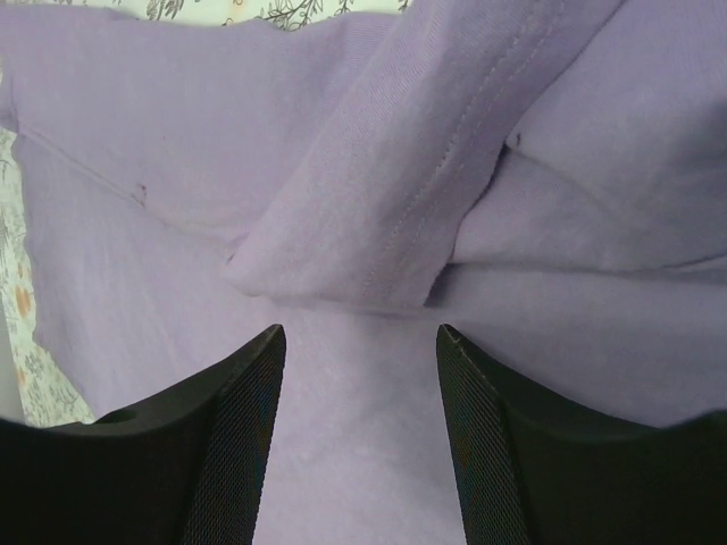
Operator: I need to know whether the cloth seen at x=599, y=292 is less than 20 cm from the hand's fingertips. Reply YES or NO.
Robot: YES
